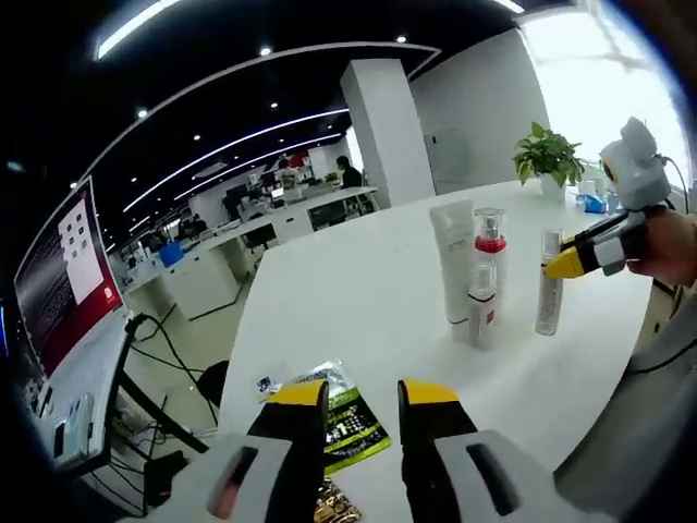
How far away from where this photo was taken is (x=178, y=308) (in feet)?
9.25

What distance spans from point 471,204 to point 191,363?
7.511 feet

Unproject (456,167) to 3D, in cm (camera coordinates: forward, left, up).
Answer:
(283.1, -140.5, 155.5)

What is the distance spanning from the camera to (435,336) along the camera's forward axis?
32.0cm

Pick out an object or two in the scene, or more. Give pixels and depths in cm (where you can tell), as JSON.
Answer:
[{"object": "green sachet", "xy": [351, 420], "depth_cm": 22.9}, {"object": "monitor", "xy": [60, 272]}, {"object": "gold sachet", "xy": [332, 503]}, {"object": "small clear-capped bottle", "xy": [482, 307]}, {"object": "slim clear-capped bottle", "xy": [550, 286]}, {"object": "white tube", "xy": [452, 262], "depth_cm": 24.5}]

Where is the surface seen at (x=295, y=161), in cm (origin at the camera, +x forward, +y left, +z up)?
(490.4, 152.3, 273.3)

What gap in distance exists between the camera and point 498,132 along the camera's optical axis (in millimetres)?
1925

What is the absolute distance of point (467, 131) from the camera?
2.34m

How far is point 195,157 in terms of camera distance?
3.53m

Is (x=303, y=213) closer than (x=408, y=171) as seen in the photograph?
Yes

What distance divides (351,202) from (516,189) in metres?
2.42

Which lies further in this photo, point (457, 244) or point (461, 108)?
point (461, 108)

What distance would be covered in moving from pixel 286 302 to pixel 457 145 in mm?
3203

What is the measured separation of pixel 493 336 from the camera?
0.916 ft

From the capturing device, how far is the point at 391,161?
8.263ft

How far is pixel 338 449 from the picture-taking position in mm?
196

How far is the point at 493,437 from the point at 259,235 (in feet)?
11.17

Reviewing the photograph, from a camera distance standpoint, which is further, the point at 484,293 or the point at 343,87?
the point at 343,87
